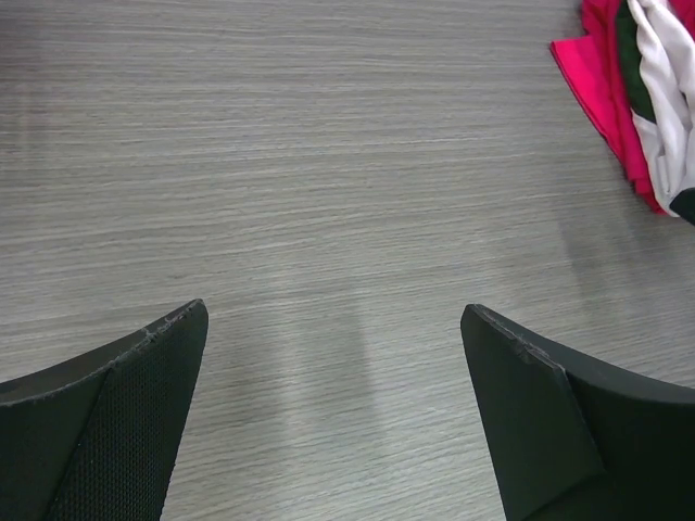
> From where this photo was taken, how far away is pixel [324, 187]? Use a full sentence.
Judging by eye, pixel [324, 187] is 0.282 metres from the camera.
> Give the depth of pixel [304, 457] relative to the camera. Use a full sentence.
Pixel [304, 457] is at a depth of 0.232 metres.
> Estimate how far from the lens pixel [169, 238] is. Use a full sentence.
In camera coordinates, pixel [169, 238] has a depth of 0.249 metres.
